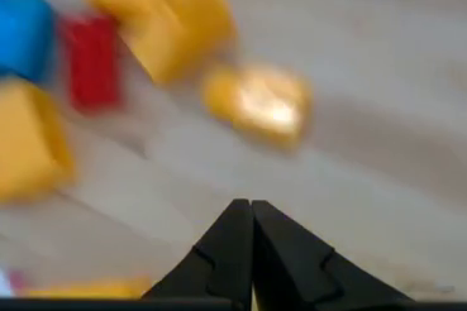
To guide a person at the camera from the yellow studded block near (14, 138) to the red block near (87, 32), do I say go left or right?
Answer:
right
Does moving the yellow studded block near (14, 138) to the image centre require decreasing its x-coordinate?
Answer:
no
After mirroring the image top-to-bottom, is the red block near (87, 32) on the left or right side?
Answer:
left
